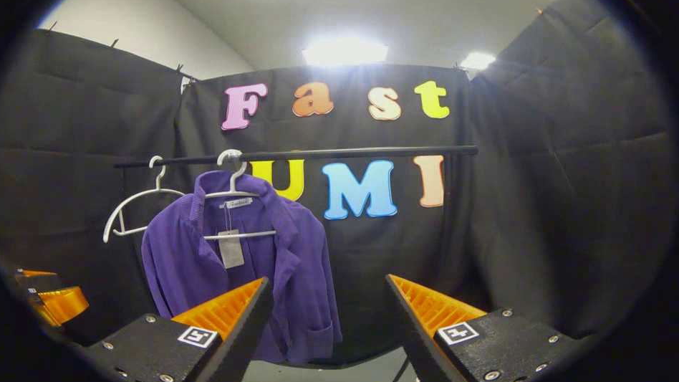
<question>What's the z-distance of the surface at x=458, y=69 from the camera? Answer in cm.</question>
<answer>That's 113.3 centimeters.</answer>
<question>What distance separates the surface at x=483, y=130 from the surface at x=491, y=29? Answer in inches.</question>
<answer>The distance is about 93.4 inches.</answer>
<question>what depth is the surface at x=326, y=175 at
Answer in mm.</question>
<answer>1150 millimeters from the camera.</answer>
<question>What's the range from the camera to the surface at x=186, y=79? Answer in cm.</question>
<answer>Approximately 118.6 centimeters.</answer>
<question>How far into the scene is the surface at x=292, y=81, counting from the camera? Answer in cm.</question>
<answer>Estimated at 117.0 centimeters.</answer>
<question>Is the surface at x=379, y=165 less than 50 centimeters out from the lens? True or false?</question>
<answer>false</answer>
